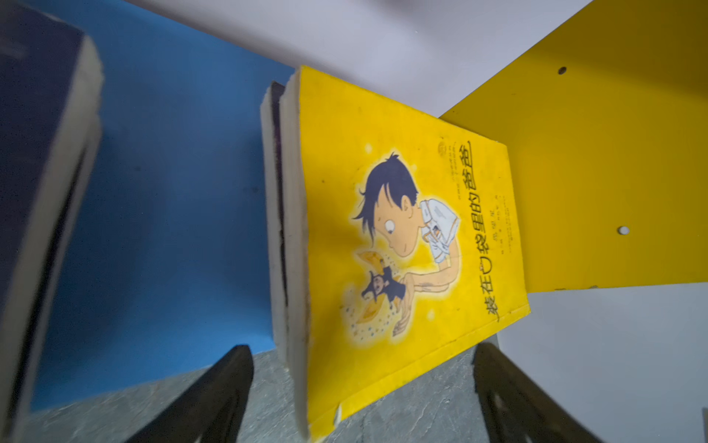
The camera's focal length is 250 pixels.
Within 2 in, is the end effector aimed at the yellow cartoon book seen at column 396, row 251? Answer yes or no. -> Yes
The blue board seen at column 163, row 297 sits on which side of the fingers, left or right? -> Left
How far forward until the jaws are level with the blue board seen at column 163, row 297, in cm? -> Approx. 4 cm
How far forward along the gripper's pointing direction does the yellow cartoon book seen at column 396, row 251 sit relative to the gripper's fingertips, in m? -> Approx. 0.05 m
